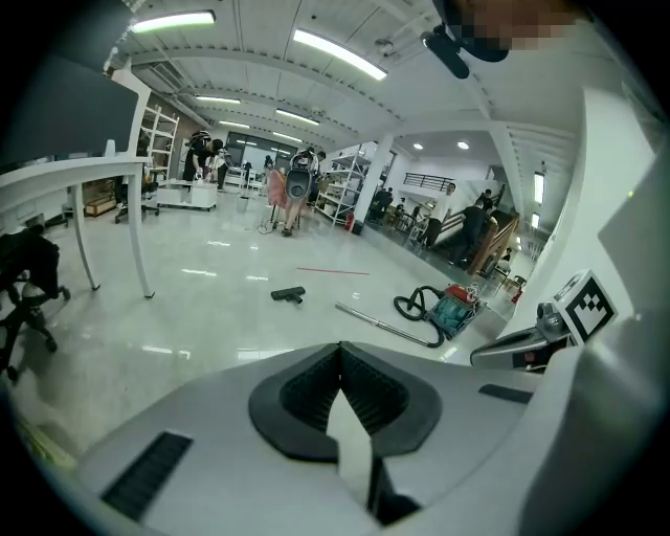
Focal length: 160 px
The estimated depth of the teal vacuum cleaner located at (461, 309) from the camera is 1.145 m.
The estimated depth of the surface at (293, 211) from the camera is 2.264 m.
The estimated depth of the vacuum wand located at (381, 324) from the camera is 1.094 m.
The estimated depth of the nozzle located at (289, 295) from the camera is 1.053 m.
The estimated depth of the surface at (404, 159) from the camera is 7.964 m.
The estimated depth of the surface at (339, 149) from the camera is 5.831 m.
